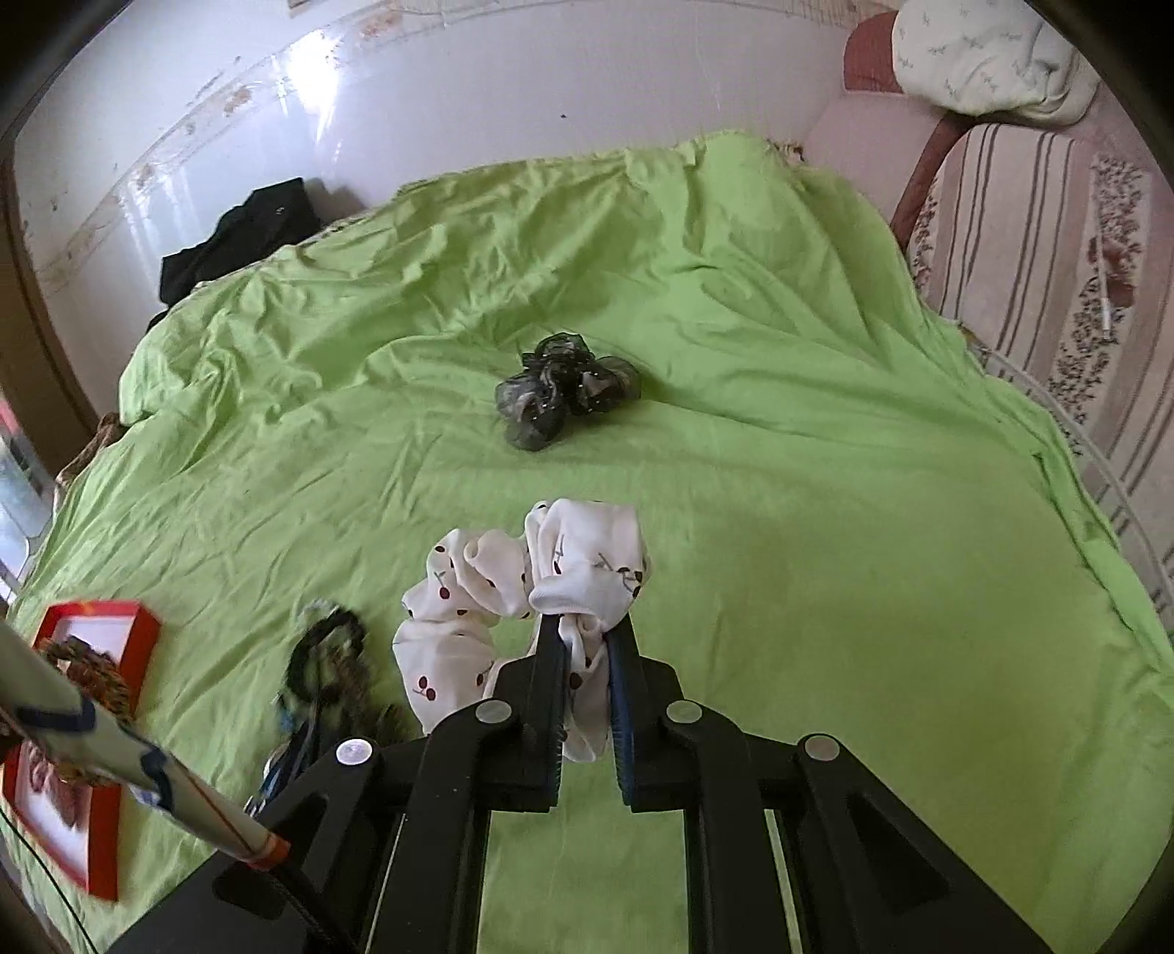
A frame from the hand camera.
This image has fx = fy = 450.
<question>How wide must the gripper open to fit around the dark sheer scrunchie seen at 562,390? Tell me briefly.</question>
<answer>Probably around 10.0 centimetres.</answer>
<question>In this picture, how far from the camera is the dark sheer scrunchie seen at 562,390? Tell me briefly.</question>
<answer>That's 31.3 centimetres.</answer>
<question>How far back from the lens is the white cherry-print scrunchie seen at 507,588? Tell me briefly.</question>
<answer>Roughly 13.0 centimetres.</answer>
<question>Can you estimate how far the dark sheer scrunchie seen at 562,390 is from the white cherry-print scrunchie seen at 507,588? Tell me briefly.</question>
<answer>Roughly 21.2 centimetres.</answer>
